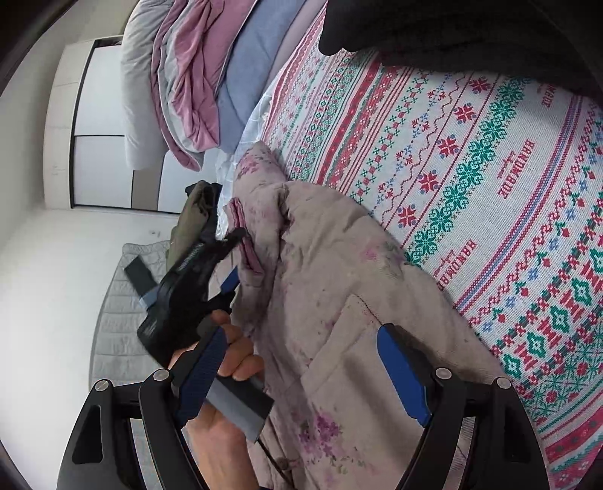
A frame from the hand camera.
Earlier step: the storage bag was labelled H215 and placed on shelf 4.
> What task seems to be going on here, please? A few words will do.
Folding or arranging bedding
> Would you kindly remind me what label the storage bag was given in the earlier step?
The storage bag was labelled H215.
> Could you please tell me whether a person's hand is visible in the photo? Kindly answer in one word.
Yes
> From the camera, how far is the point at pixel <113, 320>?
94.8 centimeters
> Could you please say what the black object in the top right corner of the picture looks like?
It looks like a piece of dark, soft fabric.
